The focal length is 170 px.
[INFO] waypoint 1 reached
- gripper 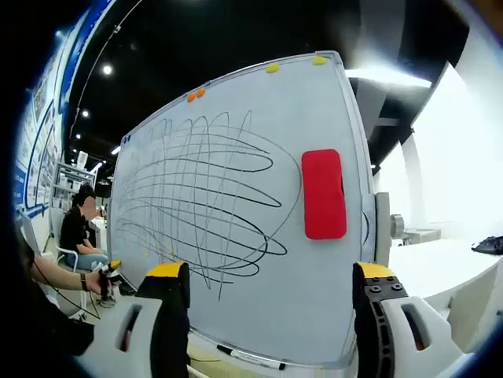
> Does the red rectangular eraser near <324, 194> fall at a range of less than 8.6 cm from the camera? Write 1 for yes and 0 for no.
0
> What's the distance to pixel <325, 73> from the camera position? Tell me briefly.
Somewhere near 23.6 cm.
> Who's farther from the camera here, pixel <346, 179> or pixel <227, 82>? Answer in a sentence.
Pixel <227, 82> is the farther one.
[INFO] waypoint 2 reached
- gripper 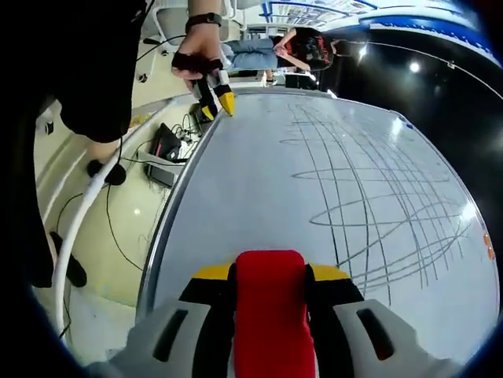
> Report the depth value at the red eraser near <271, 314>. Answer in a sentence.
That's 8.3 cm.
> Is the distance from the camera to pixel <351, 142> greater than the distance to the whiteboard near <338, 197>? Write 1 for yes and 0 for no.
1
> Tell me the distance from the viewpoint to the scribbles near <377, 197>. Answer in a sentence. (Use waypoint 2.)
I'd say 17.2 cm.
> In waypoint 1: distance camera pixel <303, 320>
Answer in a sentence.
The depth is 19.9 cm.
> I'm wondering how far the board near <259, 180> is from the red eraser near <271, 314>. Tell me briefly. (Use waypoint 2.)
~13.9 cm
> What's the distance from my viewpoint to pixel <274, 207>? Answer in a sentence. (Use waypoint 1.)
I'd say 23.3 cm.
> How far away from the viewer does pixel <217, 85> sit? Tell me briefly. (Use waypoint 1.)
Approximately 32.5 cm.
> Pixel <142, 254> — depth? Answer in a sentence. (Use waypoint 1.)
Its depth is about 32.2 cm.
